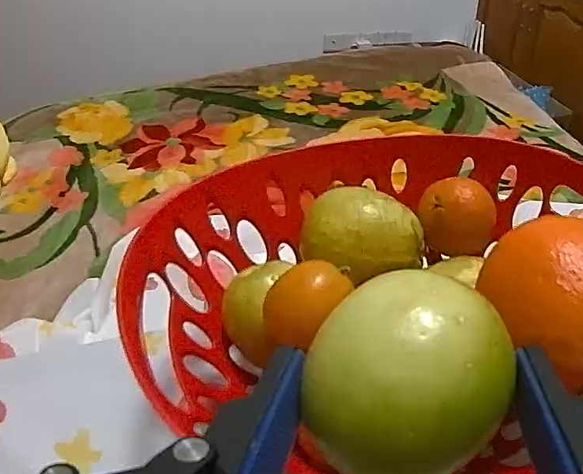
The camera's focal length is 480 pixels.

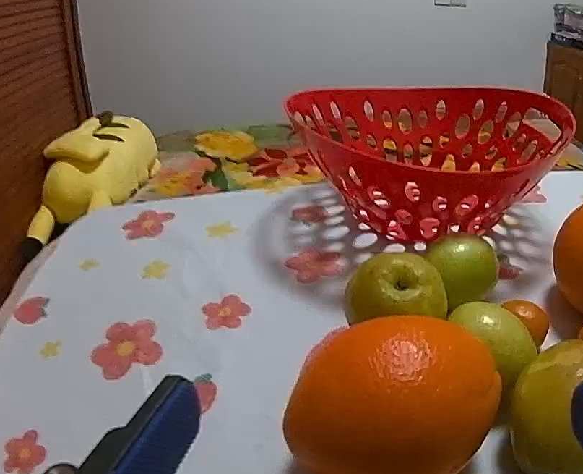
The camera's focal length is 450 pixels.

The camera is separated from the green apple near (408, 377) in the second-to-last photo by 9.4cm.
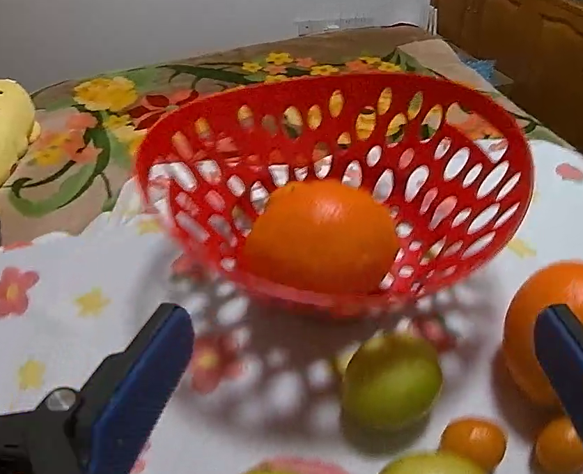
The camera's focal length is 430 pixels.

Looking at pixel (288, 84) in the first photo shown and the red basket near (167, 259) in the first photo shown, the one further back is pixel (288, 84) in the first photo shown.
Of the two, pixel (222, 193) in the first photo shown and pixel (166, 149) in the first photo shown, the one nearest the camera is pixel (222, 193) in the first photo shown.
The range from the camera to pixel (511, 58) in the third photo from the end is 187.8cm.
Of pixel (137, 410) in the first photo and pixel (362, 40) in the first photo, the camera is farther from pixel (362, 40) in the first photo.
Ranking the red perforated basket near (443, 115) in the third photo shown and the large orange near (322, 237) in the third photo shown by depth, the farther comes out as the red perforated basket.
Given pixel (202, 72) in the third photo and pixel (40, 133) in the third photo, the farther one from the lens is pixel (202, 72) in the third photo.
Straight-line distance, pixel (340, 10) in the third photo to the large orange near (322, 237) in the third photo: 213.4cm.
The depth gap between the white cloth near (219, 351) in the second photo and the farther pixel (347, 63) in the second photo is 183.0cm.
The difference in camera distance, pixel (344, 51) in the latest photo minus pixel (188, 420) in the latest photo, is 106.9cm.
